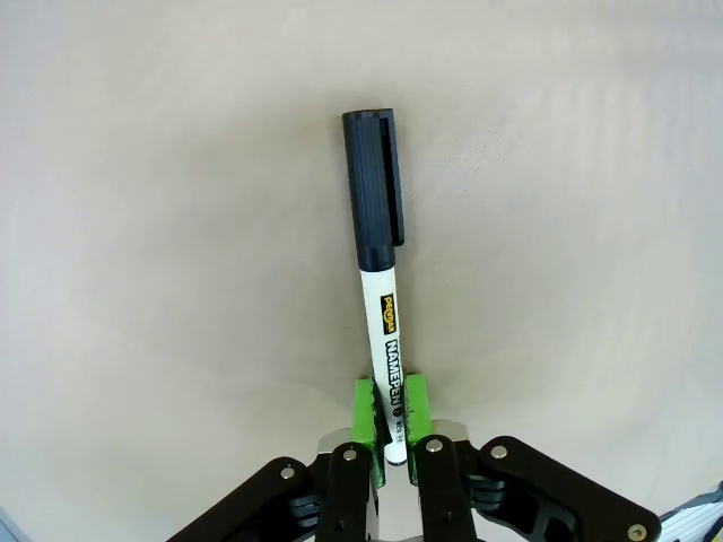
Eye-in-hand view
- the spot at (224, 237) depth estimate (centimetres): 14
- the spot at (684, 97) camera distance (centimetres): 11
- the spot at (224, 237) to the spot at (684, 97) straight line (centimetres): 19
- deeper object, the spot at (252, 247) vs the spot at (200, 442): spot at (200, 442)
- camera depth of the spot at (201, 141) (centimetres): 13
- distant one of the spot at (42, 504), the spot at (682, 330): spot at (42, 504)
